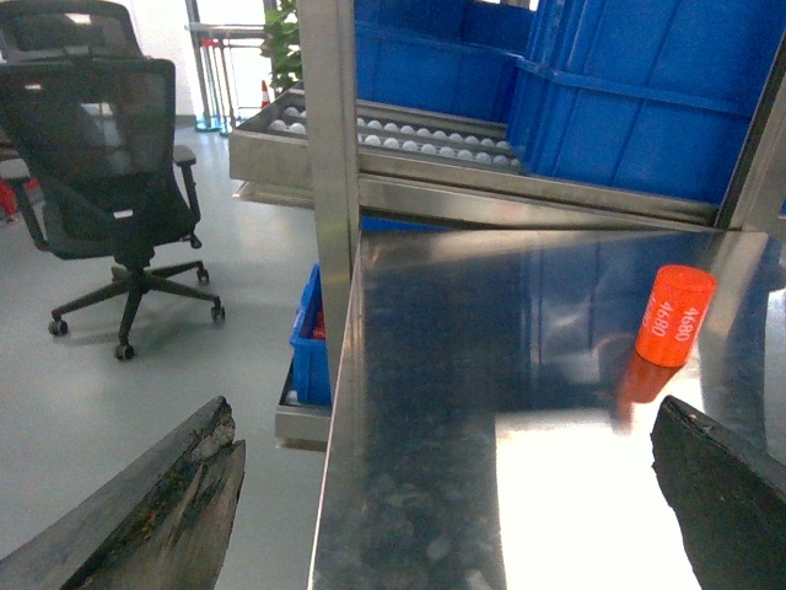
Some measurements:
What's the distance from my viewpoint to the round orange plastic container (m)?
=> 0.419 metres
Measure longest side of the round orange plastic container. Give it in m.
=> 0.093 metres
